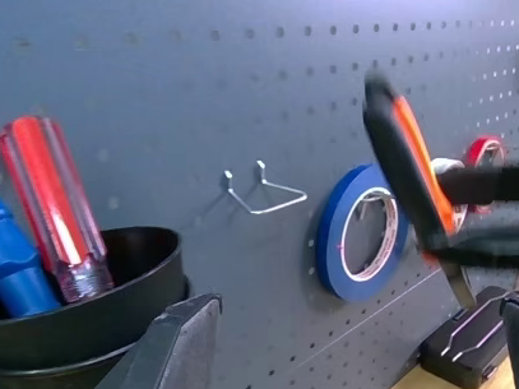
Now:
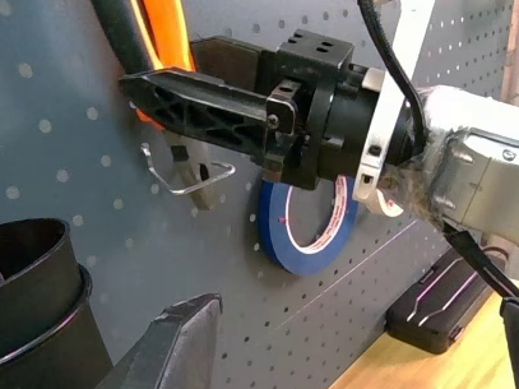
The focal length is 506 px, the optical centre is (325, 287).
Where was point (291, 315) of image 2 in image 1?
[334, 339]
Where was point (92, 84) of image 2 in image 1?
[192, 110]
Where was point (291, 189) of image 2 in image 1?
[348, 218]
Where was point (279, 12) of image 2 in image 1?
[355, 55]
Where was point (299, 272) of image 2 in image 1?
[347, 298]
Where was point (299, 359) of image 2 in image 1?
[337, 383]
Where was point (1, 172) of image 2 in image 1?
[108, 183]
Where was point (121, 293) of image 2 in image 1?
hidden
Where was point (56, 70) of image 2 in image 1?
[165, 96]
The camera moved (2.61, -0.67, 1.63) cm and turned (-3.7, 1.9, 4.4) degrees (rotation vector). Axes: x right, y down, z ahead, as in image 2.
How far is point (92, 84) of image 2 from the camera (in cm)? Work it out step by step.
In image 1: (192, 110)
Lens distortion: small
Without the rotation = (192, 110) rotated by (3.7, -1.9, -4.4) degrees = (155, 82)
Disparity in x = 155 − 92 = 63 px
Pixels from centre = 155 − 325 = -170 px
Depth = (focal length × move right − pixels from centre × move ahead) / disparity = (506 × 2.61 − (-170) × 1.63) / 63 = (1320.66 − (-277.1)) / 63 = 1597.76 / 63 = 25.4 cm
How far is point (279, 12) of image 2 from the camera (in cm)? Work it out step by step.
In image 1: (355, 55)
Lens distortion: small
Without the rotation = (355, 55) rotated by (3.7, -1.9, -4.4) degrees = (319, 13)
Disparity in x = 319 − 279 = 40 px
Pixels from centre = 319 − 325 = -6 px
Depth = (focal length × move right − pixels from centre × move ahead) / disparity = (506 × 2.61 − (-6) × 1.63) / 40 = (1320.66 − (-9.78)) / 40 = 1330.44 / 40 = 33.3 cm
